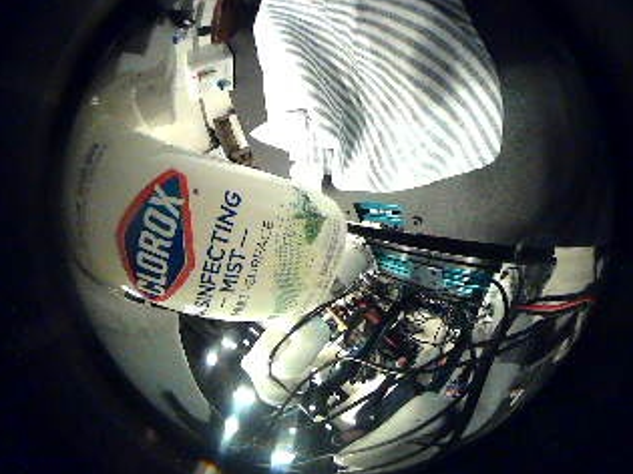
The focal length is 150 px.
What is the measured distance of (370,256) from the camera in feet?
1.49

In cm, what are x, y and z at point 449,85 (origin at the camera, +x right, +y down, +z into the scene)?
(7.9, -8.6, 3.5)

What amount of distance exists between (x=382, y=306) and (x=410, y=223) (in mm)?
2382

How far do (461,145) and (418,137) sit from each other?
0.04m

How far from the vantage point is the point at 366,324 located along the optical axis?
220.6 centimetres

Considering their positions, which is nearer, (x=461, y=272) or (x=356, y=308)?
(x=461, y=272)

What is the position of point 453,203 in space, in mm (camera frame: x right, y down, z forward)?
(144, -27, 118)

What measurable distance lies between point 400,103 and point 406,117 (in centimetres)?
1.3

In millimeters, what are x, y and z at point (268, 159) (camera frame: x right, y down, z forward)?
(-180, -264, 479)

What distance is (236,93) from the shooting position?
38.3cm

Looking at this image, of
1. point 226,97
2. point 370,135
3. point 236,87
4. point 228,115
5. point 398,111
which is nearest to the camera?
point 398,111

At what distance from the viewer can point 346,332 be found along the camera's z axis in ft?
7.41

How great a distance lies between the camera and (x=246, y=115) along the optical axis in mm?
418

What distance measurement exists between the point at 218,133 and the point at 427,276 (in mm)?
1620

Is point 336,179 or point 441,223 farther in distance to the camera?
point 336,179

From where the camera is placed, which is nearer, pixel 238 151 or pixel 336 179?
pixel 336 179

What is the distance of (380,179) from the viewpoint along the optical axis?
141mm

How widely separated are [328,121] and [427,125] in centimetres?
9.1

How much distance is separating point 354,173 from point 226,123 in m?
1.50

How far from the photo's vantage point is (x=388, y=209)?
0.22 metres

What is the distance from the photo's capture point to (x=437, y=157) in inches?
3.50

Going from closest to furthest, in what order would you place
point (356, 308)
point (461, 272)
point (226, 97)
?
point (461, 272) → point (226, 97) → point (356, 308)

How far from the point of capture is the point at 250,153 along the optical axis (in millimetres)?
1185
